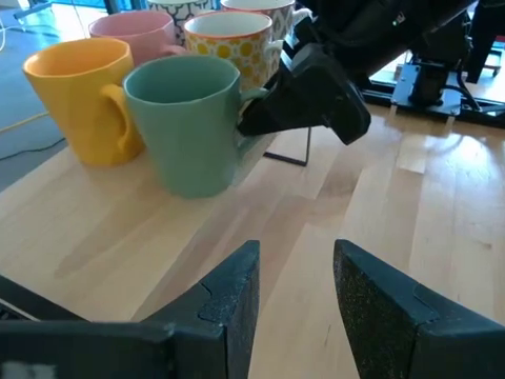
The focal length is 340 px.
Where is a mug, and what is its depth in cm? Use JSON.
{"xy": [194, 111], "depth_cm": 23.9}
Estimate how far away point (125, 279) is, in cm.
24.3
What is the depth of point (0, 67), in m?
2.979
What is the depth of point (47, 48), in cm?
31.1
